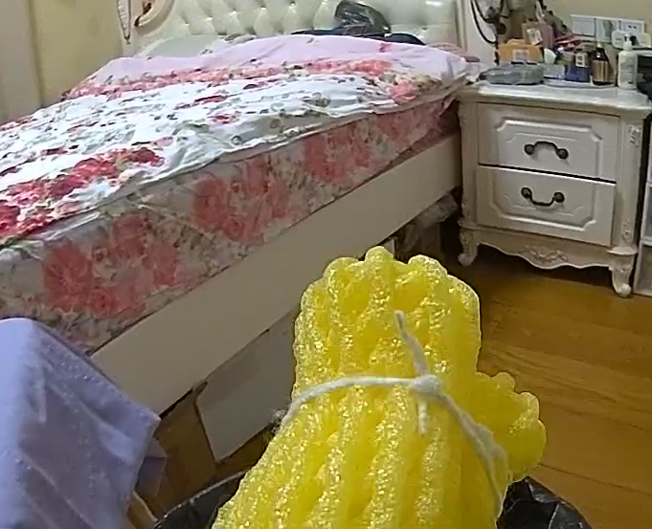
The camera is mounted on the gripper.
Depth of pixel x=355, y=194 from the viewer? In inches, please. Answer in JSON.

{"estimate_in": 51.1}

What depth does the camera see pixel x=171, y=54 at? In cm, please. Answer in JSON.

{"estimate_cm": 230.1}

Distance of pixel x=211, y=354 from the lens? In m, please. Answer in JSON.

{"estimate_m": 1.005}

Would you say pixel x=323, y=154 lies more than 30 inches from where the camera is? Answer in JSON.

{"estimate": true}

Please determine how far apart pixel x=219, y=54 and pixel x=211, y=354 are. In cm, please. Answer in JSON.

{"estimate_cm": 137.8}

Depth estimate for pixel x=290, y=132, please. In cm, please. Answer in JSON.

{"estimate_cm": 108.7}

